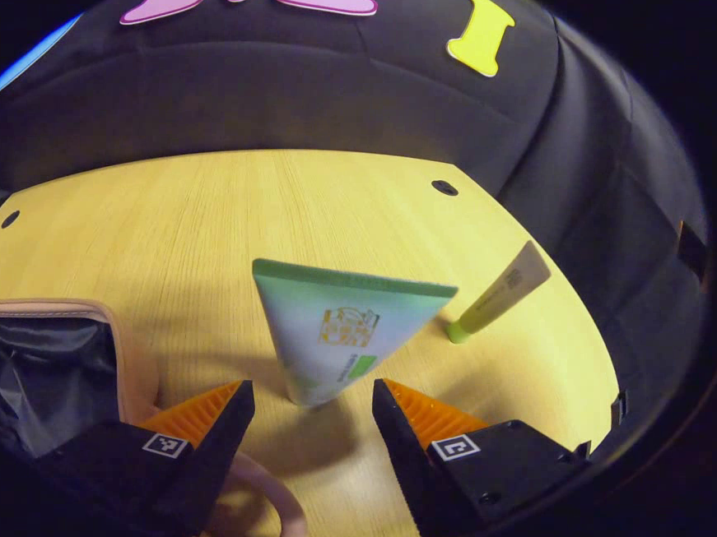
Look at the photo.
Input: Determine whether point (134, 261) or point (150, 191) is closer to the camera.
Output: Point (134, 261)
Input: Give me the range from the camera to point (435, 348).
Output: 0.227 metres
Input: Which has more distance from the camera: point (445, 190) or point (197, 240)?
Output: Point (445, 190)
